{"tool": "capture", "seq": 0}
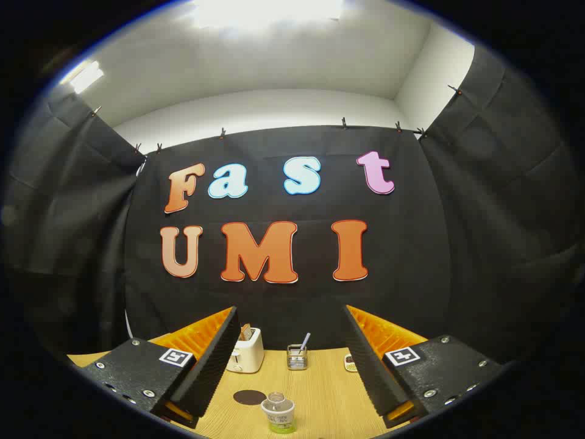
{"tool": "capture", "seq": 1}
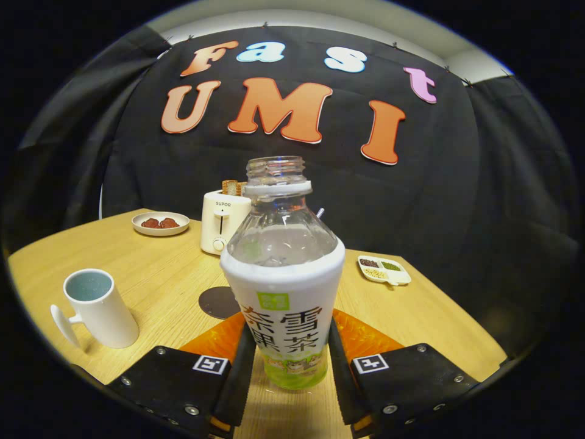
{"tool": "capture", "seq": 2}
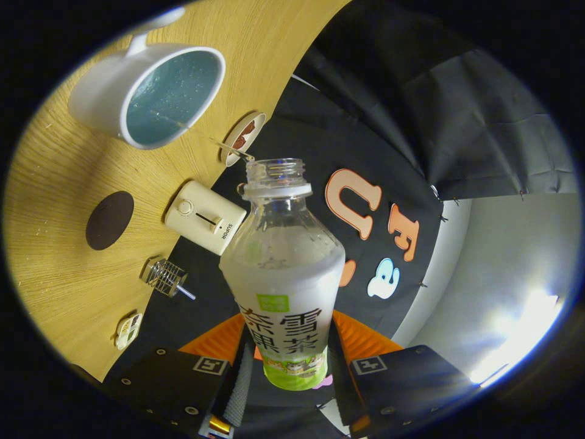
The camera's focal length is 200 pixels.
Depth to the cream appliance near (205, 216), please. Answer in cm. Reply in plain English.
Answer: The camera is 36.6 cm from the cream appliance near (205, 216).
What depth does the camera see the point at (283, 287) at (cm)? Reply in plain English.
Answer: 7.2 cm from the camera.
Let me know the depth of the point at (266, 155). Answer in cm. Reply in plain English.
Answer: 73.2 cm, roughly.
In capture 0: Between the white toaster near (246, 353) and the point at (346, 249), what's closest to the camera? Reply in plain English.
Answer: Should be the white toaster near (246, 353).
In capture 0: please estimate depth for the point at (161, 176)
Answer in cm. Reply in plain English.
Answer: The point at (161, 176) sits about 113.1 cm away.
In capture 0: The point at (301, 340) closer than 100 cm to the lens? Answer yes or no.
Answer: Yes
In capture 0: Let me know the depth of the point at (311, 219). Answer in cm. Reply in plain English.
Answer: Estimated at 86.4 cm.
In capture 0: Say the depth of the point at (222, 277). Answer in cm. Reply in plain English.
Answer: About 81.8 cm.
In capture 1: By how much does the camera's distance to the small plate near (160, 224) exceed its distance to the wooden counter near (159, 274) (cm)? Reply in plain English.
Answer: The gap is 18.5 cm.
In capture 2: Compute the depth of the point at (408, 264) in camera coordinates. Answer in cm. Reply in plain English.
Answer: 102.2 cm, roughly.
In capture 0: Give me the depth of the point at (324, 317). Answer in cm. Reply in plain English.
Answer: 71.7 cm or so.
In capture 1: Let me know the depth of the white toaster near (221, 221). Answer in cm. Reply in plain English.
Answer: About 41.2 cm.
